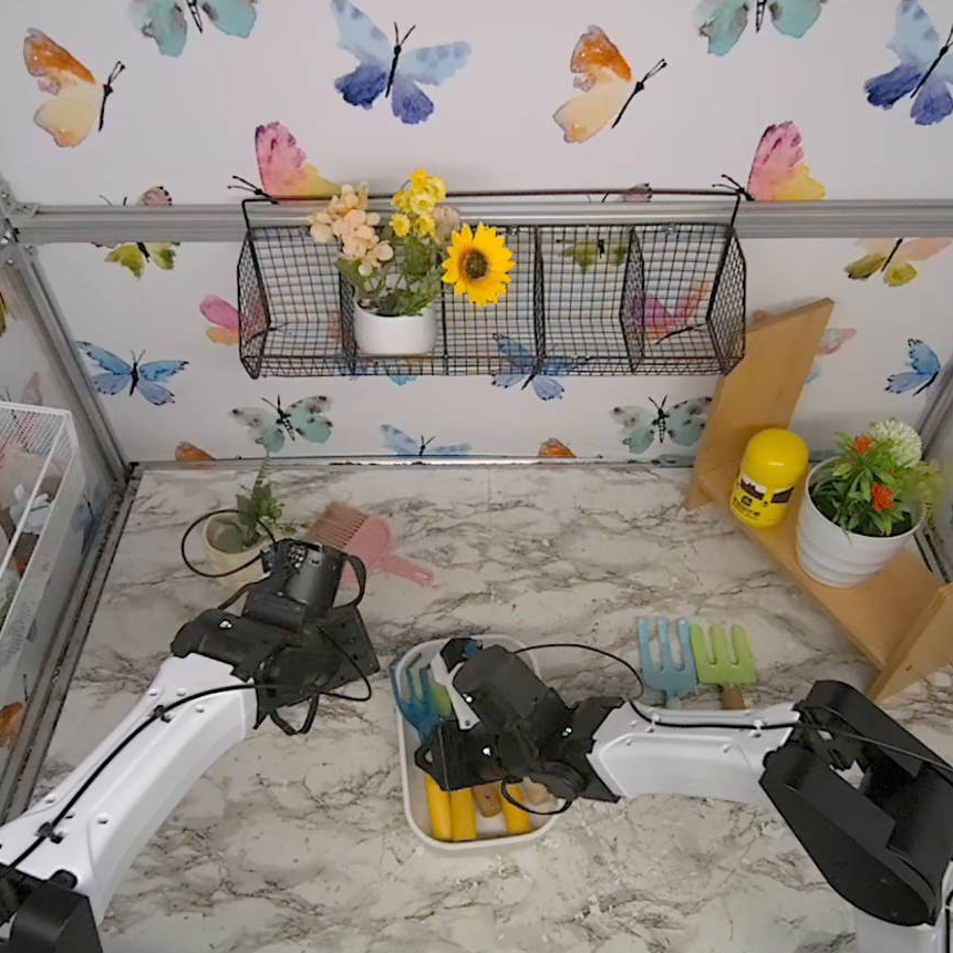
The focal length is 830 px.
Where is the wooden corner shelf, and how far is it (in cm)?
(895, 627), 95.6 cm
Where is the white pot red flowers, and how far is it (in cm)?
(862, 500), 88.5 cm
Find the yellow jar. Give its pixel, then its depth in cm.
(775, 458), 99.5 cm
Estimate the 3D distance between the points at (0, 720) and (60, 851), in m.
0.65
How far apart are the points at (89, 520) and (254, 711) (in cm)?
78.4
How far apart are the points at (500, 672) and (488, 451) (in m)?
0.61
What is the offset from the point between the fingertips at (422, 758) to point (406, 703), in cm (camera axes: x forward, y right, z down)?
1.5, -1.8, -5.7
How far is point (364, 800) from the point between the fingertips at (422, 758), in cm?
8.3
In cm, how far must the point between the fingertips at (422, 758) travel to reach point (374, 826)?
8.8
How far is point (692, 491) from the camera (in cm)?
115.6
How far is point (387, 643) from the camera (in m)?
1.04
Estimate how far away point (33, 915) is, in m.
0.41
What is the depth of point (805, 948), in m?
0.82
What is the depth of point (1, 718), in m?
0.99
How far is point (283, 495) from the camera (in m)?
1.20
